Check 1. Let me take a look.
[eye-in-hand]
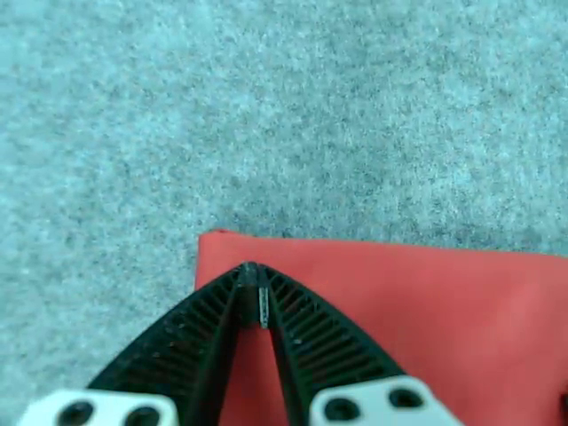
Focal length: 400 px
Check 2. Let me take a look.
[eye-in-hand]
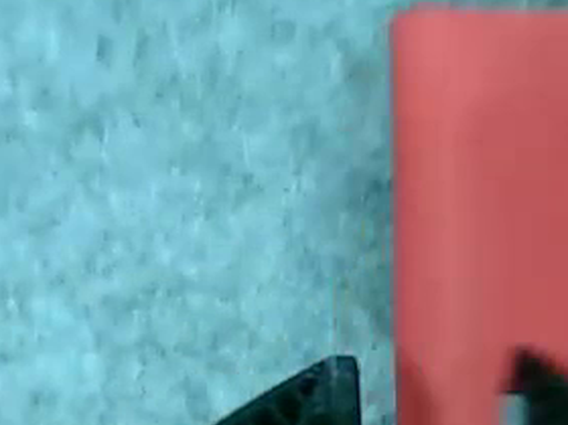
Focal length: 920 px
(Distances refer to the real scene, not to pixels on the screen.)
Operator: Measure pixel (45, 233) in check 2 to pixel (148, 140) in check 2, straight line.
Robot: 22 mm
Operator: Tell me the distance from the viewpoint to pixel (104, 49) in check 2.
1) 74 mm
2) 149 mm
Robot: 2) 149 mm
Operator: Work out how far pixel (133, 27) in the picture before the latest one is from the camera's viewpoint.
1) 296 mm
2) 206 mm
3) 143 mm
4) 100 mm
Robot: 3) 143 mm
